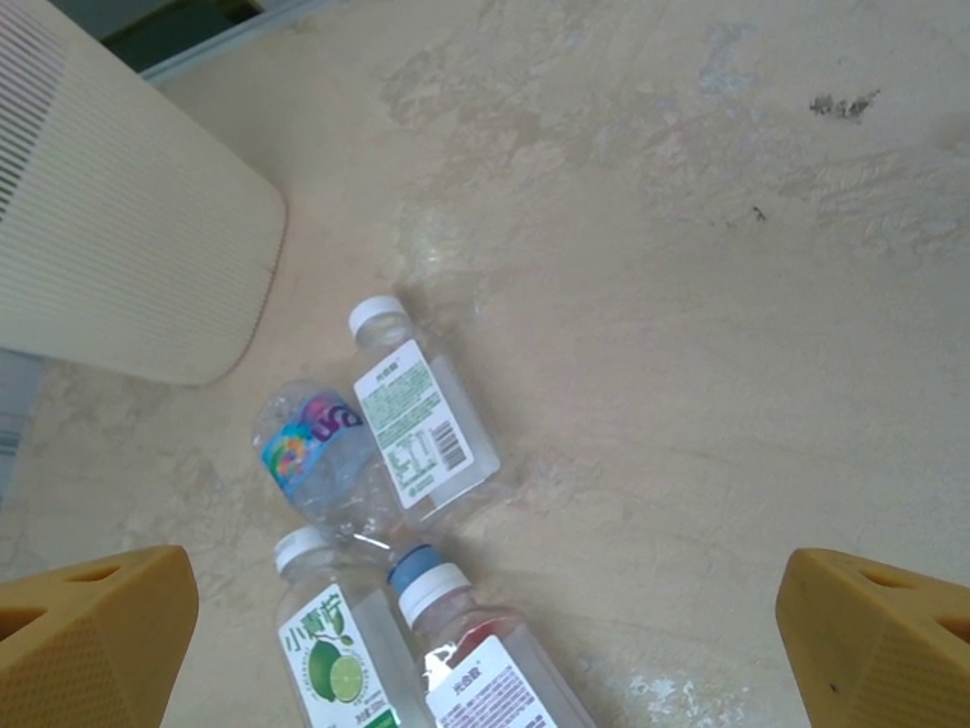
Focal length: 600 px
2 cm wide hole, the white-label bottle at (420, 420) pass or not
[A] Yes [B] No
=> [B]
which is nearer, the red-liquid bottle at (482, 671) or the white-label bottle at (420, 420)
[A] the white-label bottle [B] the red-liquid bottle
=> [B]
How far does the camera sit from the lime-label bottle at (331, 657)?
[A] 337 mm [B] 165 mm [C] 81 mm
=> [A]
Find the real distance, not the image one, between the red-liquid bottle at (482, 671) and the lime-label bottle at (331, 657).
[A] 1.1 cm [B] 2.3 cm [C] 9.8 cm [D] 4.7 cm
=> [C]
